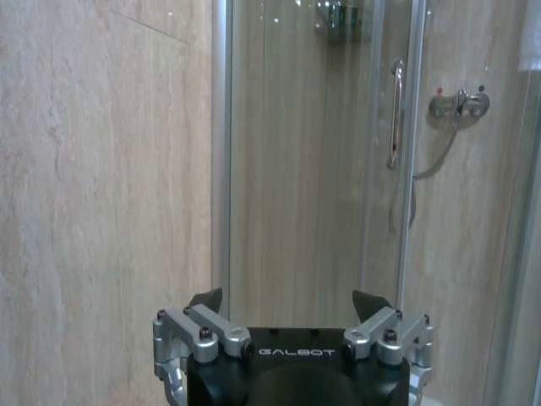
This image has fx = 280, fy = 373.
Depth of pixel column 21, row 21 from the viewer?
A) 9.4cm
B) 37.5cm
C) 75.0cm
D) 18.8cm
B)
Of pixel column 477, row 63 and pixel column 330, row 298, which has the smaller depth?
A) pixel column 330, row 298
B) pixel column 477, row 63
A)
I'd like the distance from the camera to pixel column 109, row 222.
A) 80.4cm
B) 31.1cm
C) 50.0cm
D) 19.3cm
C)
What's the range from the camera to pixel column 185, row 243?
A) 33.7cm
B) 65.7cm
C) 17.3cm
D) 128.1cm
B)
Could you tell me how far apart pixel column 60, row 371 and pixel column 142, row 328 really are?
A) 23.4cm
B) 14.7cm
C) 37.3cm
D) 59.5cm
B)
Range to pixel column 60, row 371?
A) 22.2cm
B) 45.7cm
B)
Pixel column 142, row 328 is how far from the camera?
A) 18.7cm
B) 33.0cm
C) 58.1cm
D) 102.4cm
C)
